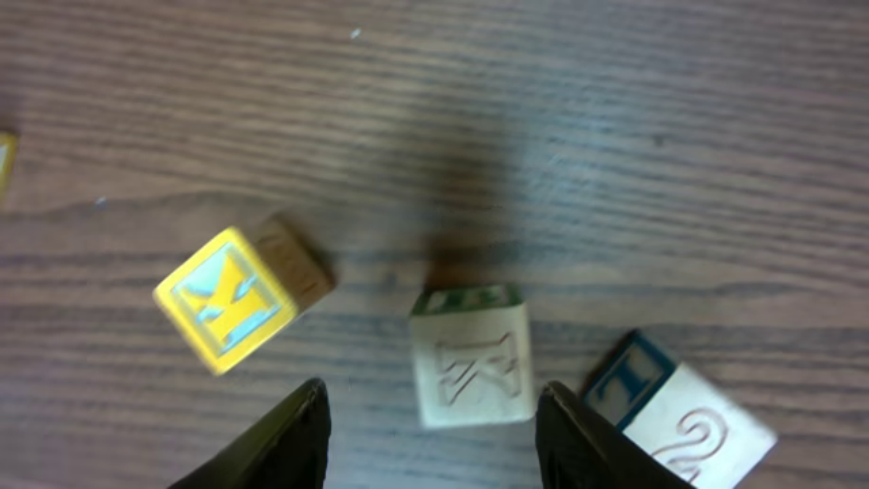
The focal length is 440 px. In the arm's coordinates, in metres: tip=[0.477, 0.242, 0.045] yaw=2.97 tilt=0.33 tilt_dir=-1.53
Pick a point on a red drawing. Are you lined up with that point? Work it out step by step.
Red drawing: pixel (484, 360)
Spot straight below the gripper: (434, 373)
Gap right in the image: about 0.012 m
Gap up in the image: about 0.004 m
Image right, in the arm's axes = (cos(yaw), sin(yaw)) = (cos(2.97), sin(2.97)) = (-0.985, 0.171)
Image up, in the arm's axes = (-sin(yaw), cos(yaw)) = (-0.171, -0.985)
Move = gap right * image right + gap up * image up = 0.012 * (-0.985, 0.171) + 0.004 * (-0.171, -0.985) = (-0.013, -0.002) m
Target = tip + move = (0.477, 0.242) + (-0.013, -0.002) = (0.464, 0.240) m
Distance to move = sqrt((-0.013)^2 + (-0.002)^2) = 0.013 m
Lined up (within 0.02 m)? 0.013 < 0.02, so yes
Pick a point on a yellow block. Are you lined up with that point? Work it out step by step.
Yellow block: pixel (227, 304)
Spot straight below the gripper: (434, 373)
Gap right in the image: about -0.055 m
Gap up in the image: about 0.016 m
Image right, in the arm's axes = (cos(yaw), sin(yaw)) = (cos(2.97), sin(2.97)) = (-0.985, 0.171)
Image up, in the arm's axes = (-sin(yaw), cos(yaw)) = (-0.171, -0.985)
Move = gap right * image right + gap up * image up = -0.055 * (-0.985, 0.171) + 0.016 * (-0.171, -0.985) = (0.051, -0.025) m
Target = tip + move = (0.477, 0.242) + (0.051, -0.025) = (0.528, 0.217) m
Distance to move = sqrt(0.051^2 + (-0.025)^2) = 0.057 m
Lined up (within 0.02 m)? 0.057 >= 0.02, so no
